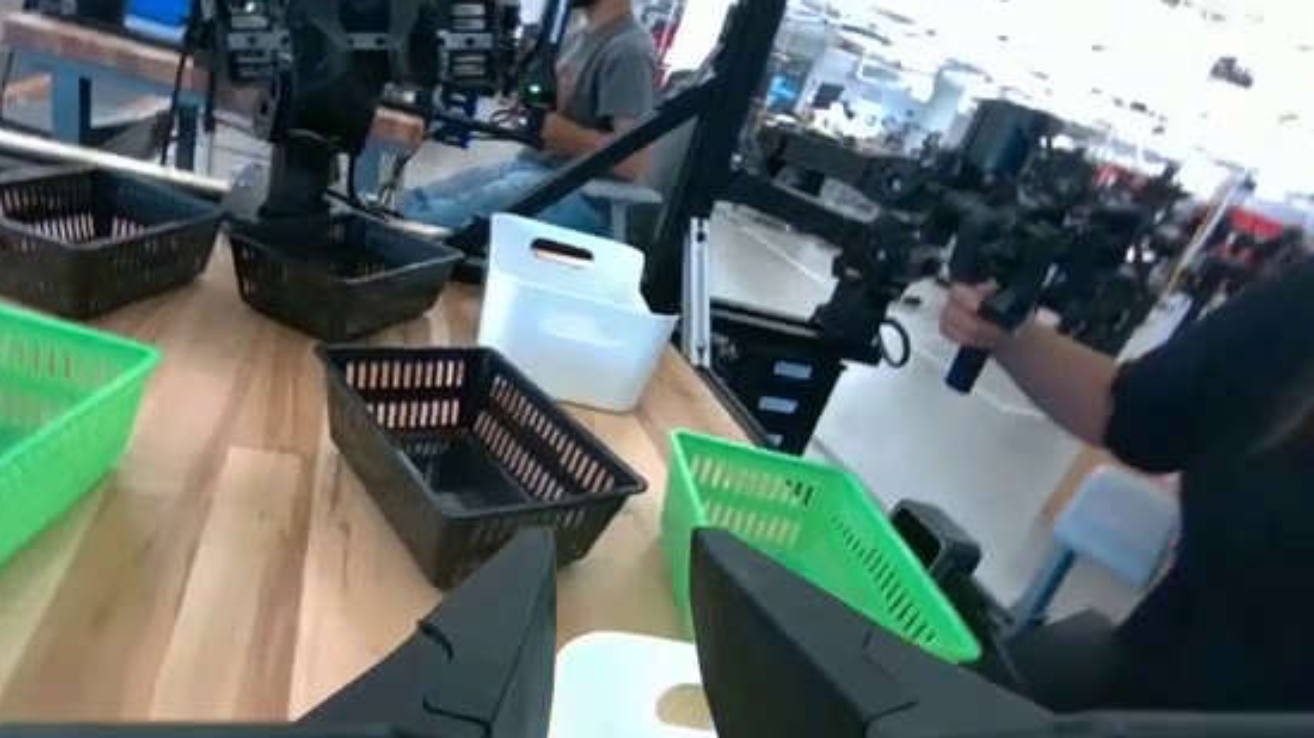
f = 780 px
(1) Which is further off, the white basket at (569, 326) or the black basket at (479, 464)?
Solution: white basket
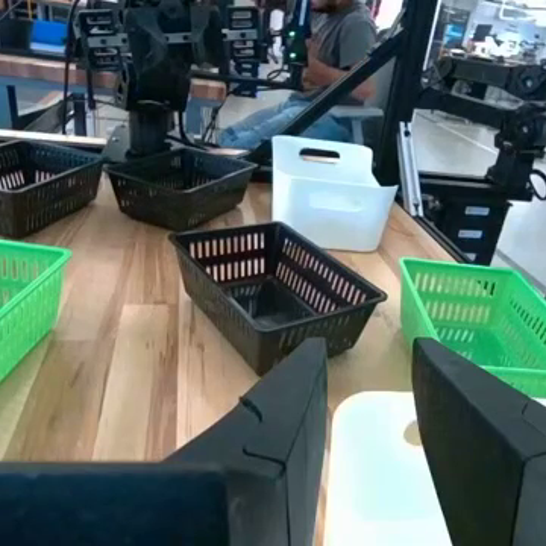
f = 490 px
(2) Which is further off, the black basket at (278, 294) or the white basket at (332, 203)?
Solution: white basket
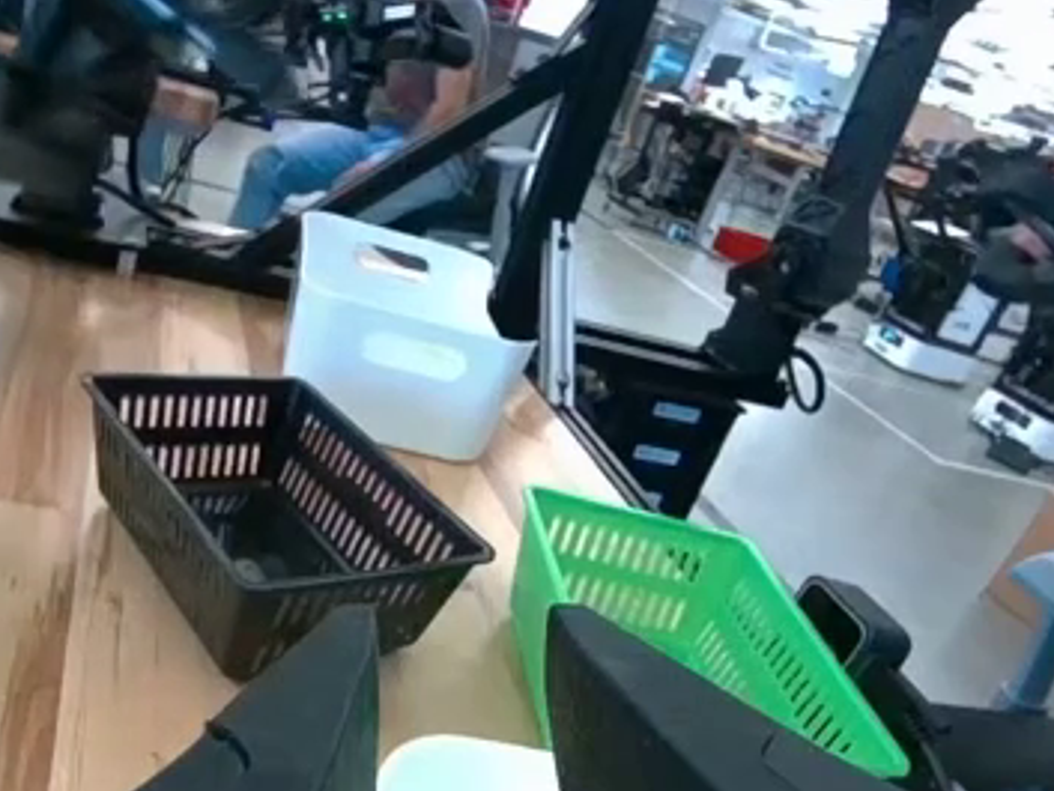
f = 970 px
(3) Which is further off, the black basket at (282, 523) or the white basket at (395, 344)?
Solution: white basket
